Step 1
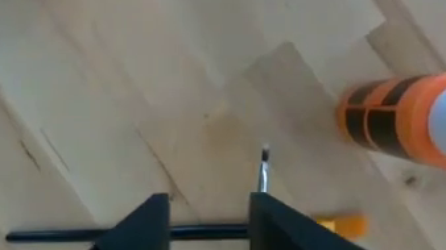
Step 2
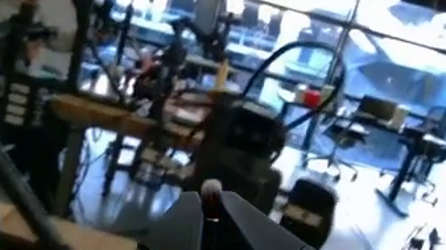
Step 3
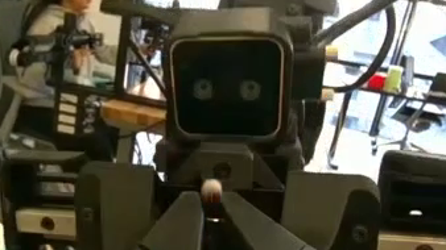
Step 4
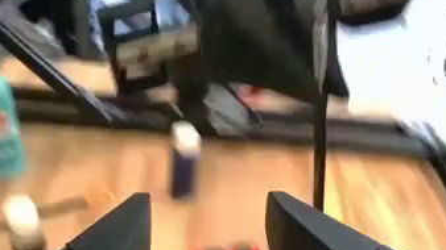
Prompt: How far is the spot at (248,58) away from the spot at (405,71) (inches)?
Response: Straight line: 99.5 inches.

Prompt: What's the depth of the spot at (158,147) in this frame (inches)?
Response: Roughly 24.6 inches from the viewpoint.

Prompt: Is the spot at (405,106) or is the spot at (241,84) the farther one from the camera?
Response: The spot at (405,106) is further away.

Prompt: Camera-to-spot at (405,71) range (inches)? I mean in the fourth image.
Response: Roughly 99.5 inches from the viewpoint.

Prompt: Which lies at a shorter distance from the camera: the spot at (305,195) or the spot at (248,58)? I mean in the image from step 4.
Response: The spot at (248,58) is nearer the lens.

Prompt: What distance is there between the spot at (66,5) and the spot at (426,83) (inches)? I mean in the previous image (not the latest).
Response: Around 129.3 inches.

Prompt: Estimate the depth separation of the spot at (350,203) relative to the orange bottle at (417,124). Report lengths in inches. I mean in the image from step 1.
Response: Roughly 2.9 inches farther from the camera.

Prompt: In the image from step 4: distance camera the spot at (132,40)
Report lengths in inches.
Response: 9.6 inches, roughly.

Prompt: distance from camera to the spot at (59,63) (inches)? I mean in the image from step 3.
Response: Around 66.2 inches.

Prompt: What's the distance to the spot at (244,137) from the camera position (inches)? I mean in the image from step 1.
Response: Roughly 8.6 inches.

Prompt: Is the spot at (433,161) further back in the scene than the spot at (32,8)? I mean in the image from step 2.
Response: yes

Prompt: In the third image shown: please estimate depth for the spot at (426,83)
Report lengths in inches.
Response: The camera is 159.8 inches from the spot at (426,83).

